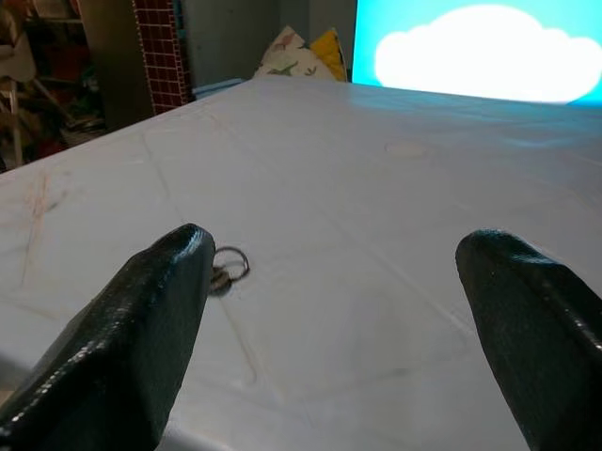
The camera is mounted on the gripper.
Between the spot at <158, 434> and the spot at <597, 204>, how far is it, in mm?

Approx. 412 mm

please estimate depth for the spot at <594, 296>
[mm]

Approx. 66 mm

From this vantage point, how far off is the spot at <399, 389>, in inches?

Approx. 7.3 in

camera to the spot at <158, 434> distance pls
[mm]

Approx. 70 mm

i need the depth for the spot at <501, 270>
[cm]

Approx. 8.0 cm

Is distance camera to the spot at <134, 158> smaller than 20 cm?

No

